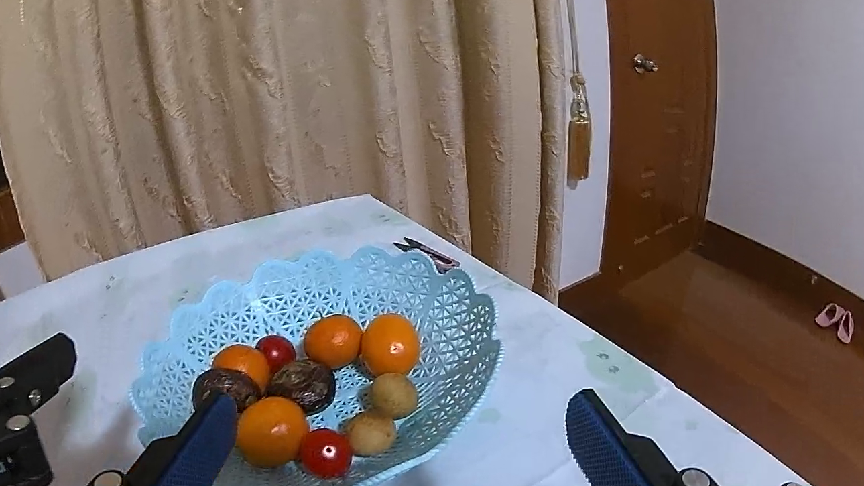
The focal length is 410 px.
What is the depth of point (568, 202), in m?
1.23
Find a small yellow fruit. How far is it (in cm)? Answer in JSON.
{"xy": [393, 392], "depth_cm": 21.8}
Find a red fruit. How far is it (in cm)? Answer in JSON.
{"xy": [326, 453], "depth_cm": 18.5}
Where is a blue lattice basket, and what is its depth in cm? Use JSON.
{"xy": [285, 295], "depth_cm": 31.0}
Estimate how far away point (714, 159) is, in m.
1.64
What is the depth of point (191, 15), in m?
0.58
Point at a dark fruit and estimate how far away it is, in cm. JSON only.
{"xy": [307, 383], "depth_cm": 23.0}
